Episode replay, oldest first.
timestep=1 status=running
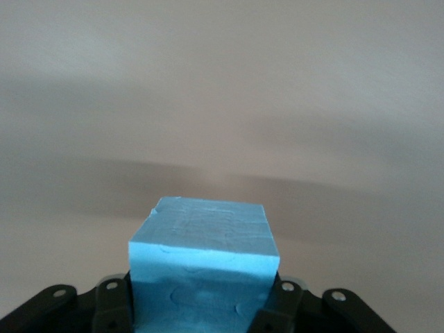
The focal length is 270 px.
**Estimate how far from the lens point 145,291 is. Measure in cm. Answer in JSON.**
{"result_cm": 11.8}

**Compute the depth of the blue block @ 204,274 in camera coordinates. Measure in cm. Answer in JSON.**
{"result_cm": 11.6}

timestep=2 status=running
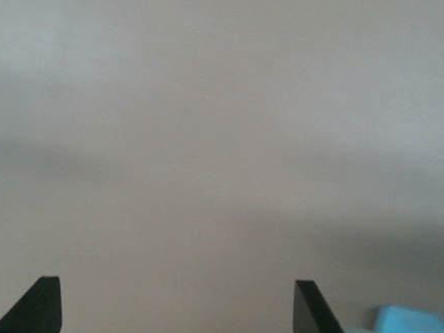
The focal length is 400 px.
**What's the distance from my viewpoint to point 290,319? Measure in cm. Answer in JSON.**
{"result_cm": 48.4}

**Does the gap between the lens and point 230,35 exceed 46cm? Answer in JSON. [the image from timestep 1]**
{"result": false}

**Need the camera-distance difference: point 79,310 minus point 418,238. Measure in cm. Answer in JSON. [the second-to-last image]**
{"result_cm": -16.2}

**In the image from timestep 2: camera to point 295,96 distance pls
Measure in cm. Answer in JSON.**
{"result_cm": 44.1}

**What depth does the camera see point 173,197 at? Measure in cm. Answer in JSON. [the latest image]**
{"result_cm": 46.0}

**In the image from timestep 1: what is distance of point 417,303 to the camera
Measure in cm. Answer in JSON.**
{"result_cm": 28.7}

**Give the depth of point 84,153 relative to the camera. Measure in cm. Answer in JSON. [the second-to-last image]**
{"result_cm": 25.7}

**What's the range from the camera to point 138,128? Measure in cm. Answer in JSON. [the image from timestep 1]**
{"result_cm": 24.9}

